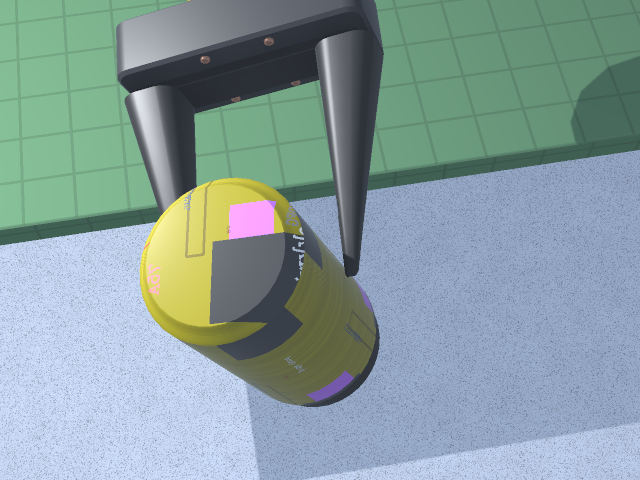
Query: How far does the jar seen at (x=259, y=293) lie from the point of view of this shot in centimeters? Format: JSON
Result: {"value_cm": 38.8}
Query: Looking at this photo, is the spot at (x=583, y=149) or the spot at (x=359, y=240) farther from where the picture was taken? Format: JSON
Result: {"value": "spot at (x=583, y=149)"}
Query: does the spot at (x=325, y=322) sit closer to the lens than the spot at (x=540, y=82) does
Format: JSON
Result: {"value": true}
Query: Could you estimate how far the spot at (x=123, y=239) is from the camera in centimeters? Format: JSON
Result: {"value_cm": 166.9}
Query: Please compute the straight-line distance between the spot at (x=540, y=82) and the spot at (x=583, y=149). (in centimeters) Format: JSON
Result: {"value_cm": 7.6}
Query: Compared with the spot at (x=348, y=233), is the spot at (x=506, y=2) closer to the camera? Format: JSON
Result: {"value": false}
